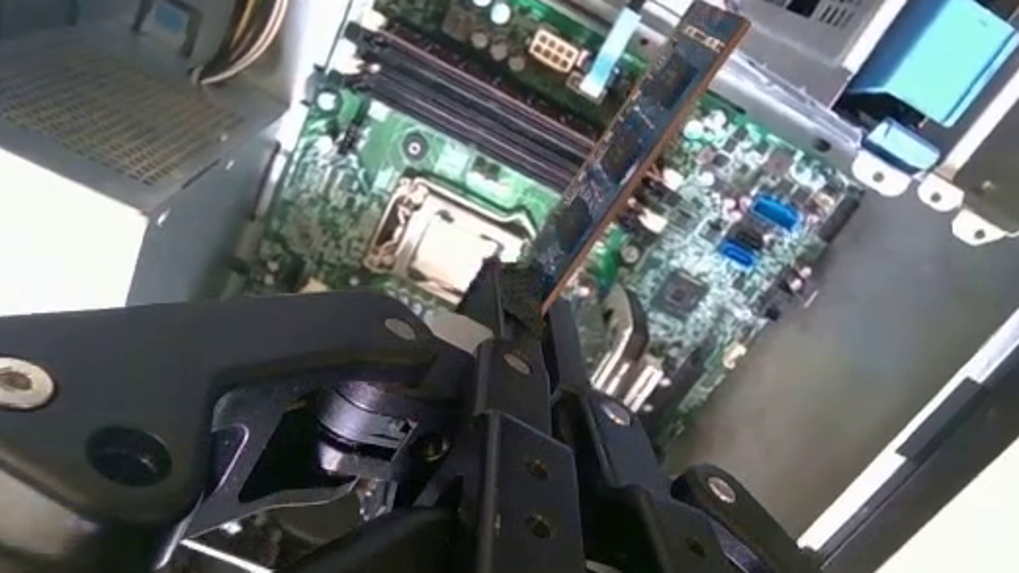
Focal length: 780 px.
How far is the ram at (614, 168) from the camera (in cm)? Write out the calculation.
Physical size ~ 5.8 cm
Opposite edges: (542, 274), (724, 10)
Apparent size = sqrt((724 - 542)**2 + (274 - 10)**2) = 321 px
Depth = focal length * physical size / apparent size = 780 * 5.8 / 321 = 14.1 cm
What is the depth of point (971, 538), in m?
0.49
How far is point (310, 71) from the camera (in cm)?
35.1
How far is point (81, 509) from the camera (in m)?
0.06
